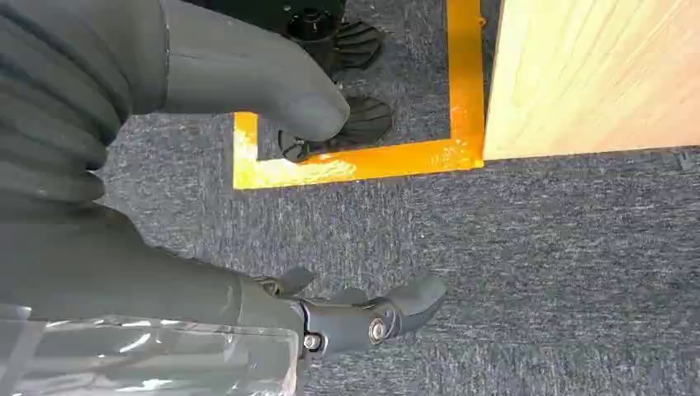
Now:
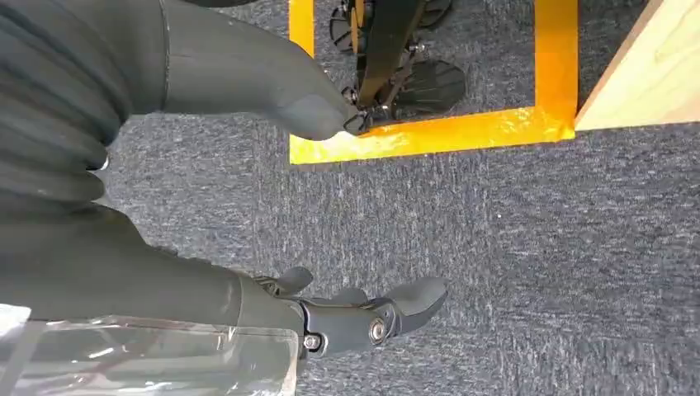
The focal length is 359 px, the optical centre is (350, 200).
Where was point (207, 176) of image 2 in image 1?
[151, 200]
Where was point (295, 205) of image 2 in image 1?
[237, 228]
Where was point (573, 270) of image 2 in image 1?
[485, 284]
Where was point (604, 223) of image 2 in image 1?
[509, 241]
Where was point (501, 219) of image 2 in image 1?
[424, 239]
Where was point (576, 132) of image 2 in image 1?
[484, 161]
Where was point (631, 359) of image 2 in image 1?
[535, 362]
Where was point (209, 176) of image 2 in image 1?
[153, 200]
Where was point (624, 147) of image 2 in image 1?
[522, 174]
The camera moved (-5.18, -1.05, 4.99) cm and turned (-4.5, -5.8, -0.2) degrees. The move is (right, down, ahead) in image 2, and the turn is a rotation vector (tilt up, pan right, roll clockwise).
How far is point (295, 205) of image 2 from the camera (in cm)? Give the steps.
Same point in image 1: (237, 228)
Lens distortion: small
Without the rotation = (237, 228) rotated by (4.5, 5.8, 0.2) degrees = (276, 199)
Shift in x = 276 - 295 = -19 px
Pixels from centre = 276 - 350 = -74 px
Depth = (focal length * move right - pixels from centre * move ahead) / shift = (359 * (-5.18) - (-74) * 4.99) / (-19) = (-1859.62 - (-369.26)) / (-19) = -1490.36 / (-19) = 78.4 cm
